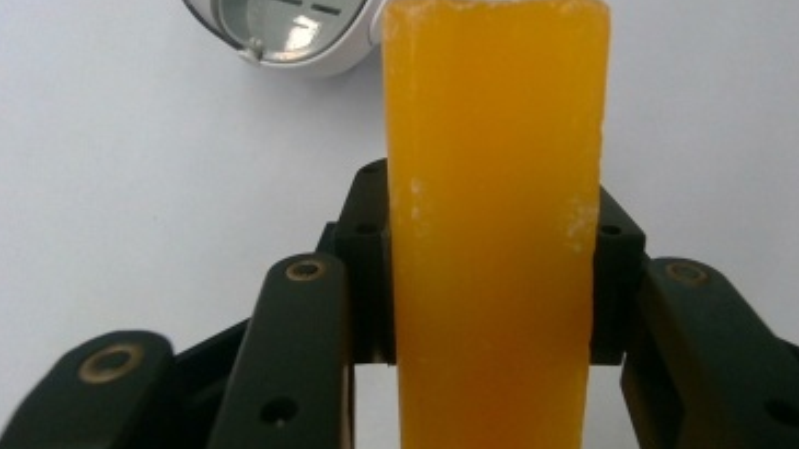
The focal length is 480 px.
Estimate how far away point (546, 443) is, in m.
0.086
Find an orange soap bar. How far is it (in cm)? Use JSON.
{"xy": [493, 62], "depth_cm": 7.0}
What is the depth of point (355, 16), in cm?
18.8
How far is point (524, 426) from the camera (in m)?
0.085
